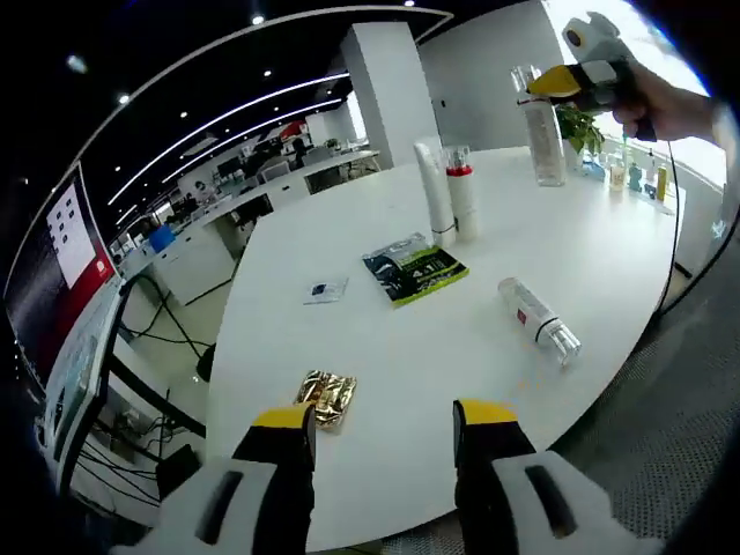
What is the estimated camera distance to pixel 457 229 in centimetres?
38.5

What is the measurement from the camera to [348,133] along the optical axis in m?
4.95

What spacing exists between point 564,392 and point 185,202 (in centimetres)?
638.6

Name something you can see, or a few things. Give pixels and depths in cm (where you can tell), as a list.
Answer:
- white round table (347, 219): 62.3 cm
- white tube (436, 191): 32.7 cm
- red band (459, 171)
- plant (582, 127)
- gold packet (324, 397): 22.7 cm
- green-black sachet (414, 269): 35.7 cm

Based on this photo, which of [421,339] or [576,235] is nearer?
[421,339]

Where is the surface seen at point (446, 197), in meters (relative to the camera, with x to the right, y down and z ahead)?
(0.100, -0.142, 0.339)

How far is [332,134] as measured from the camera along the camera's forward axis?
4856 mm

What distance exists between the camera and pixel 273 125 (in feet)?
14.50

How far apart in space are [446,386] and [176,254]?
9.532 ft

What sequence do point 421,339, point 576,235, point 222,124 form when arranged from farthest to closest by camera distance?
point 222,124
point 576,235
point 421,339

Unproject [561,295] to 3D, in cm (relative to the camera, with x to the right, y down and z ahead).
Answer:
(22.8, 0.5, 24.7)

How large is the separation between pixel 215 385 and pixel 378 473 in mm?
257

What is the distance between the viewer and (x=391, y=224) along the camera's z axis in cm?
51.7

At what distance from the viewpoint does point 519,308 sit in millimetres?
227

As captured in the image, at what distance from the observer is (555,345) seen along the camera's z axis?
183 mm

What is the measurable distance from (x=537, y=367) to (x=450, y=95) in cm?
376.0

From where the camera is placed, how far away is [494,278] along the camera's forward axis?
0.31 m

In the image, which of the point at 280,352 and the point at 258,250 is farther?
the point at 258,250
